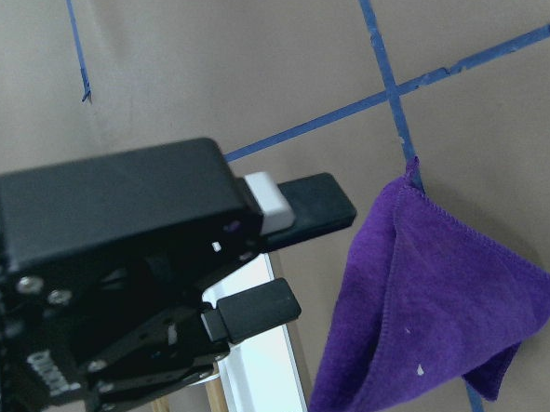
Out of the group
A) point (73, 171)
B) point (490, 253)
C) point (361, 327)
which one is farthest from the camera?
point (490, 253)

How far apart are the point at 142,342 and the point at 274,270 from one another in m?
0.33

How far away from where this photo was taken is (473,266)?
0.30 meters

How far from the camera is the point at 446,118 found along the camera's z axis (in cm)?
37.6

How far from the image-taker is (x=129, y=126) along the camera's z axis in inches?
22.72

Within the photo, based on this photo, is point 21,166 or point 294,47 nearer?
point 294,47

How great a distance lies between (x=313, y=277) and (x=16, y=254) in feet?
1.21

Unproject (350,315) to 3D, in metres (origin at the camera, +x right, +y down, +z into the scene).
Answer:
(0.036, 0.053, 0.206)

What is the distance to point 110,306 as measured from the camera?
12.9 centimetres

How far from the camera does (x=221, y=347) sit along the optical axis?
190mm

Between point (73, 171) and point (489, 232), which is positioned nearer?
point (73, 171)

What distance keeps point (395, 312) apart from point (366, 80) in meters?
0.26

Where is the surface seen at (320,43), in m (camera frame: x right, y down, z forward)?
(0.046, -0.163, 0.431)

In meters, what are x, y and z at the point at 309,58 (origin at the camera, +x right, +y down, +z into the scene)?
(0.035, -0.150, 0.438)

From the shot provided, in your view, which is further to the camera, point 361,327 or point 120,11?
point 120,11

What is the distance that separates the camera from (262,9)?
462 mm

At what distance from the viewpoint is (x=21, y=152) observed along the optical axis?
71.1cm

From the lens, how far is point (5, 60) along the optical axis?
719mm

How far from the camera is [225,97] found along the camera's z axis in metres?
0.49

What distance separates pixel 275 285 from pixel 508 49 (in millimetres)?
285

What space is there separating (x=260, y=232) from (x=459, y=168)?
0.29m

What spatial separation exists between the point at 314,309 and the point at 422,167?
182 millimetres

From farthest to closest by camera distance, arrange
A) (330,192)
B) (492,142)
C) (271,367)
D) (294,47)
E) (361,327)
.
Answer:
(271,367) > (294,47) > (492,142) > (361,327) > (330,192)
